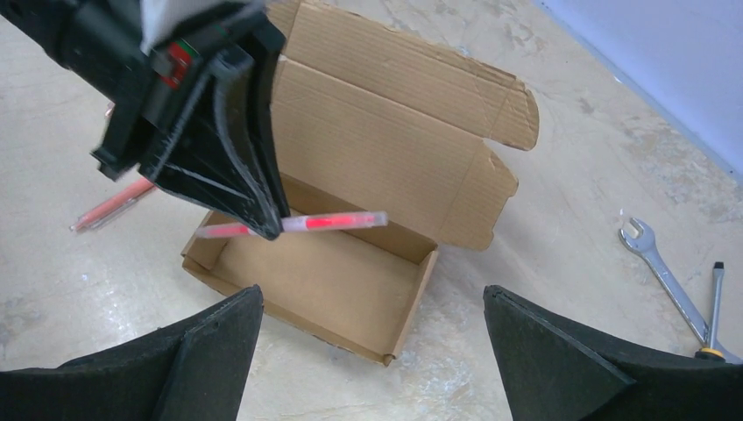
1. Would the wrench seen at (640,245) survive a crop that discards everything to the right of the gripper?
no
2. Starting a slow upward pan at the bottom of the picture, which would a viewer see before the other: the screwdriver seen at (711,346) or the wrench seen at (640,245)?
the screwdriver
